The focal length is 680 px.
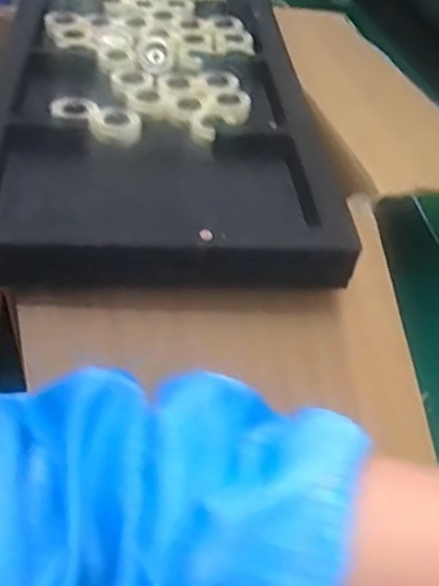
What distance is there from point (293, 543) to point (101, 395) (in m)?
0.08

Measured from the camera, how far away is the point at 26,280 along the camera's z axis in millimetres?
376

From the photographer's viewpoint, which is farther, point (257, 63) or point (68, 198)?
point (257, 63)

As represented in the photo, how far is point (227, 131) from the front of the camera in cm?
48.8

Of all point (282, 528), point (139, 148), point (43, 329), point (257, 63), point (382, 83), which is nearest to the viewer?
point (282, 528)

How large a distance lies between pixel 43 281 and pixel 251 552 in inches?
8.30

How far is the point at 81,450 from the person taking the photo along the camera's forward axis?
0.756 ft

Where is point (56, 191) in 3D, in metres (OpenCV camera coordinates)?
(-0.099, -0.062, 0.422)

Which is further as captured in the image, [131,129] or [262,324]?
[131,129]

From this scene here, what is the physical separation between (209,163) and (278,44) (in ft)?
0.60

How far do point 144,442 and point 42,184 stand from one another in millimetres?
240

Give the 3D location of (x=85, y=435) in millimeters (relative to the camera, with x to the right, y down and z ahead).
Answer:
(-45, 48, 233)

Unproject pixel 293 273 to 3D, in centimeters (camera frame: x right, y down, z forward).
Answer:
(4.1, -1.1, 37.7)

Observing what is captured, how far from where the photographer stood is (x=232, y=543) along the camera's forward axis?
22.2cm

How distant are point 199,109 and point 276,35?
0.15m

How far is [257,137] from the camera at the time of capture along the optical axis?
0.48 meters

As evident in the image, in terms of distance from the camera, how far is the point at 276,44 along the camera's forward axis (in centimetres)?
59.7

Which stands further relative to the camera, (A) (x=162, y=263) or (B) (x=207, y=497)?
(A) (x=162, y=263)

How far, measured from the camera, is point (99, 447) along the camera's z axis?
0.23 m

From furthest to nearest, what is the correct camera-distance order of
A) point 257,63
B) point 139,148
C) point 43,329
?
point 257,63, point 139,148, point 43,329

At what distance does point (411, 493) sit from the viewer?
0.22 m

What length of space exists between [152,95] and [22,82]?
0.10 meters

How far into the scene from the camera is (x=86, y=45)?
64.4cm
